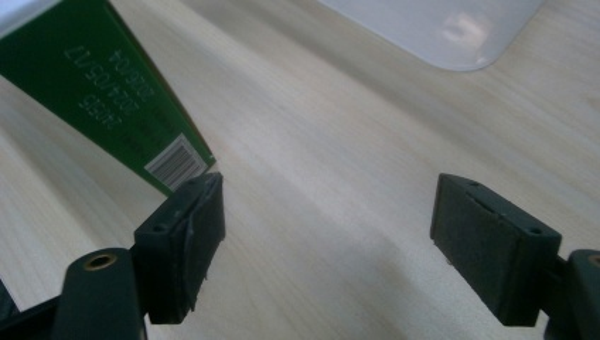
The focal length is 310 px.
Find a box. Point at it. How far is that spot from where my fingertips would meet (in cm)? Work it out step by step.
Where the fingertips would meet: pixel (323, 187), depth ≈ 11.2 cm
Box: pixel (75, 60), depth ≈ 7.2 cm
Ahead = object depth - fingertip depth = 7.2 - 11.2 = -4.0 cm
Right of the fingertips ≈ -6.2 cm
Down from the fingertips ≈ -3.2 cm
Total distance = √(ahead² + right² + down²) = √((-4.0)² + (-6.2)² + (-3.2)²) = 8.0 cm
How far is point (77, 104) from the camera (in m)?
0.079
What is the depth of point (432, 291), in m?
0.124
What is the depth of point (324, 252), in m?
0.132
